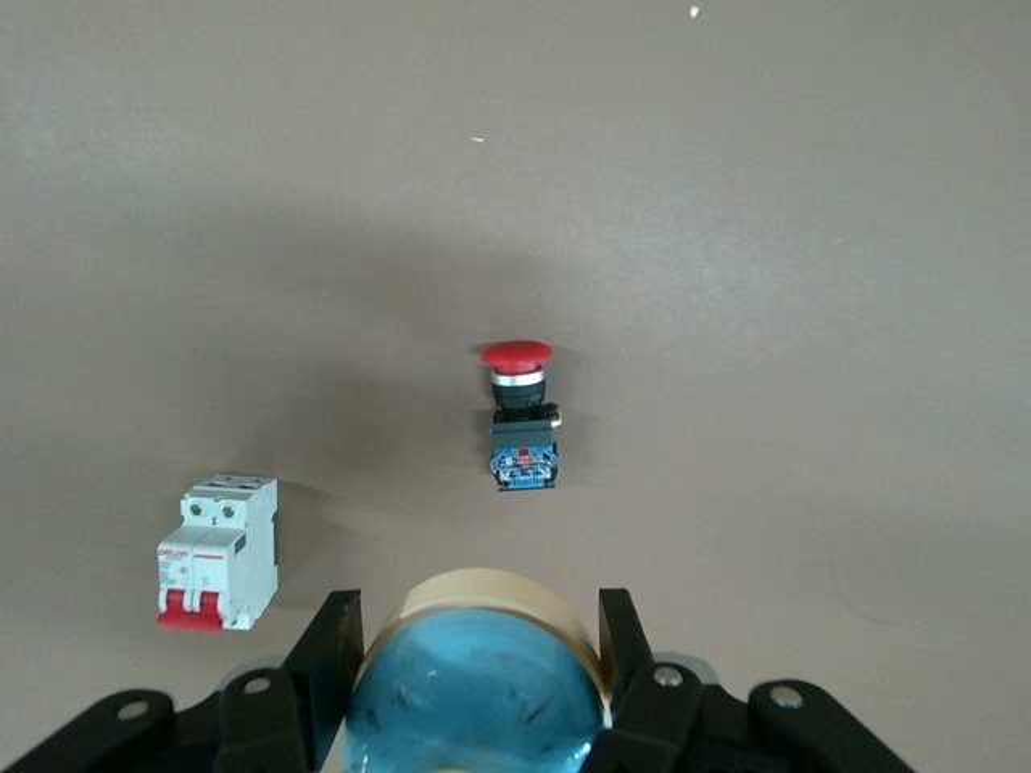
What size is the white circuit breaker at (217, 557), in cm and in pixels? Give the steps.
True span ≈ 8.5 cm
Endpoints: (217, 477), (217, 630)
Span in the image = 630 − 477 = 153 px
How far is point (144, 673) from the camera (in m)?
0.397
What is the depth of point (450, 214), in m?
0.340
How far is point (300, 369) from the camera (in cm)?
35.8
